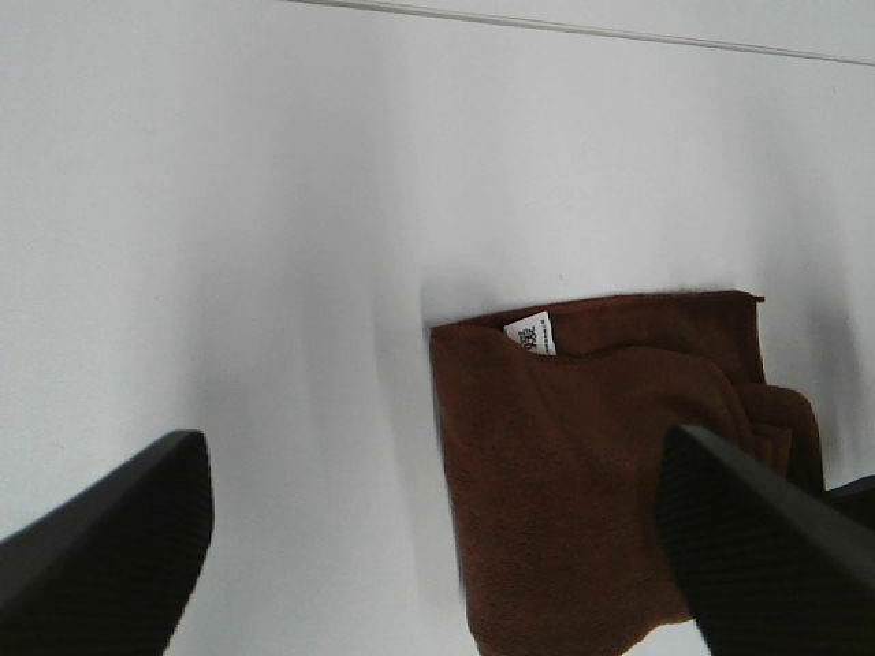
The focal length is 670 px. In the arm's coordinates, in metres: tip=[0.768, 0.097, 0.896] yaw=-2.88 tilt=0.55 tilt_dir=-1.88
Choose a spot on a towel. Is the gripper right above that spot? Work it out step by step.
Towel: at (588, 466)
Where the gripper would land: (299, 407)
Gap right in the image ≈ 0.115 m
Gap up in the image ≈ -0.023 m
Image right, in the arm's axes = (cos(yaw), sin(yaw)) = (cos(-2.88), sin(-2.88)) = (-0.966, -0.259)
Image up, in the arm's axes = (-sin(yaw), cos(yaw)) = (0.259, -0.966)
Move = gap right × image right + gap up × image up = 0.115 × (-0.966, -0.259) + (-0.023) × (0.259, -0.966) = (-0.117, -0.008) m
New position = tip + move = (0.768, 0.097) + (-0.117, -0.008) = (0.651, 0.089) m
Length of the move = √((-0.117)² + (-0.008)²) = 0.117 m
Lined up (within 0.02 m)? 0.117 ≥ 0.02, so no
